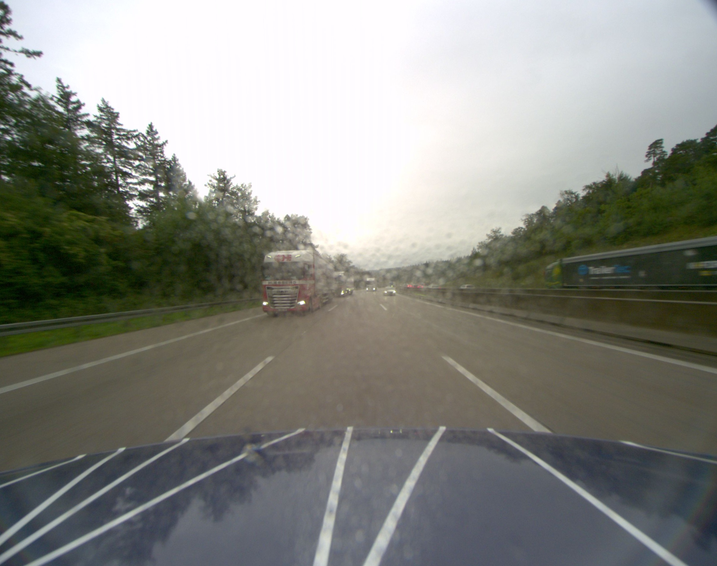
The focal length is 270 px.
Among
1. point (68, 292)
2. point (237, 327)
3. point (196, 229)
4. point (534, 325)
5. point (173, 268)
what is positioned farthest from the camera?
point (173, 268)

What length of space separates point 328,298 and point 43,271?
58.1 feet

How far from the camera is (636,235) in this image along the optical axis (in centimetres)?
4027

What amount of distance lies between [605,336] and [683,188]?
63.4 metres

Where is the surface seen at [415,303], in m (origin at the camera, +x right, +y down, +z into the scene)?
(4.81, 1.83, 23.83)

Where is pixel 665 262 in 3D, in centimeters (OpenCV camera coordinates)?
(2063, -134, 1917)

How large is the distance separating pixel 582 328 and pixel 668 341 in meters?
2.30

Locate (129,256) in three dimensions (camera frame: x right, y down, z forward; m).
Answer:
(-14.25, -1.64, 16.54)

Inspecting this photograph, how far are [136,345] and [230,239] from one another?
1870cm

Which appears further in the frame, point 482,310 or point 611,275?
point 611,275

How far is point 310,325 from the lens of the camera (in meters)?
11.9

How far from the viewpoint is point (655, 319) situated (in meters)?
6.63

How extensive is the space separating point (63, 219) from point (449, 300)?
2334 cm

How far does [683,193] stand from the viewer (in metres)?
47.1

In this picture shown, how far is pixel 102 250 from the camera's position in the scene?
610 inches

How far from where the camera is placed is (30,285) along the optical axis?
410 inches

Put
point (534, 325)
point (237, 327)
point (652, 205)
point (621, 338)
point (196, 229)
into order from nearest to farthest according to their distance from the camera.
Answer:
point (621, 338) → point (534, 325) → point (237, 327) → point (196, 229) → point (652, 205)

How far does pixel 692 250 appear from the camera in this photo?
17.7m

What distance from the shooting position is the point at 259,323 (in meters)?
13.0

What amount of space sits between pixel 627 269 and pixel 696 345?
21249 millimetres

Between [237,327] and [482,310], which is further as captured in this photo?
[482,310]

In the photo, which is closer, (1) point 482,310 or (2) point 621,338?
(2) point 621,338

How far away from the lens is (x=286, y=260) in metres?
14.8
